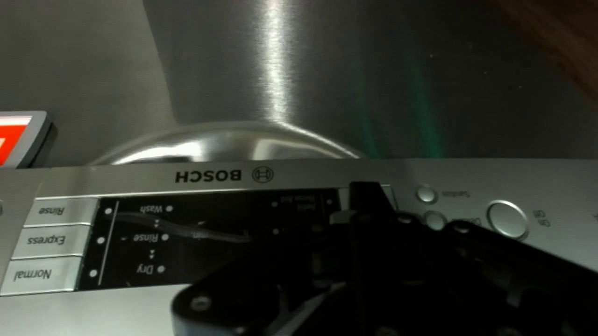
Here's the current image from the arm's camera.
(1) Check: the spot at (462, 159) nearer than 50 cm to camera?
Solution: yes
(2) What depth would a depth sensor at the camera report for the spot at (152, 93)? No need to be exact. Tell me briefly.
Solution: The z-distance from the camera to the spot at (152, 93) is 25 cm.
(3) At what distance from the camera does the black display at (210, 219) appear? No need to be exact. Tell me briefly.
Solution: The camera is separated from the black display at (210, 219) by 17 cm.
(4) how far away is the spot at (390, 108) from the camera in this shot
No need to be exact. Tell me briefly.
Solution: Looking through the camera, the spot at (390, 108) is about 26 cm away.
